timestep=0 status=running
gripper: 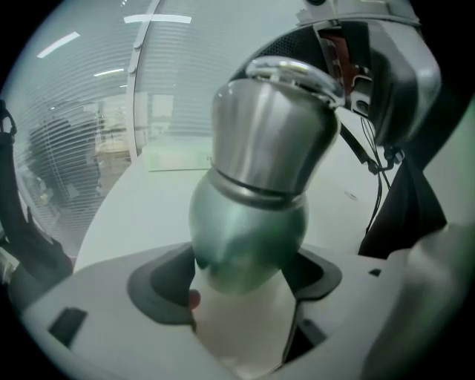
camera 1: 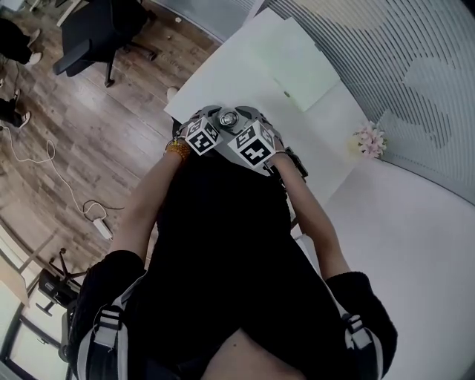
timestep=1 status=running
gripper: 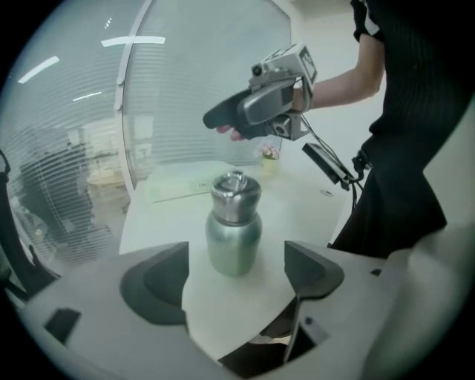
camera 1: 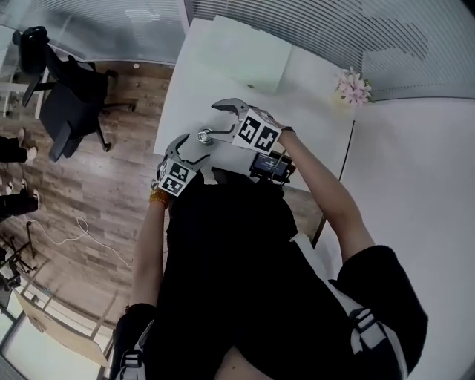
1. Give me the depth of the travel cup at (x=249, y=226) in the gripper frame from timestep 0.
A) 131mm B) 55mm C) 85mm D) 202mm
B) 55mm
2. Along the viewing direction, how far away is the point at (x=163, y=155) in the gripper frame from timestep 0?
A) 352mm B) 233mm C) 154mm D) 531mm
B) 233mm
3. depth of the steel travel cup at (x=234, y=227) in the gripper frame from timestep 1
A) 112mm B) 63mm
A) 112mm
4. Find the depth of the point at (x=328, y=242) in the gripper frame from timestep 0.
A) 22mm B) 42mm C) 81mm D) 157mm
D) 157mm
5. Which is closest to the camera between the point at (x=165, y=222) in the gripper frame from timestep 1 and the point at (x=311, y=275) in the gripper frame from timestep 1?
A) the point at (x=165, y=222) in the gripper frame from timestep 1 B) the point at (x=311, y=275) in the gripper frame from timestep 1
B) the point at (x=311, y=275) in the gripper frame from timestep 1
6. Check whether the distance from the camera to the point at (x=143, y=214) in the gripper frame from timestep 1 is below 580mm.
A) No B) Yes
B) Yes
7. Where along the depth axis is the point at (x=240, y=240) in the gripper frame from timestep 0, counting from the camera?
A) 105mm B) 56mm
B) 56mm
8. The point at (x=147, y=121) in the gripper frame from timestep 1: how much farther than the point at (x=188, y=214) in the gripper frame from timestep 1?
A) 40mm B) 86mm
B) 86mm
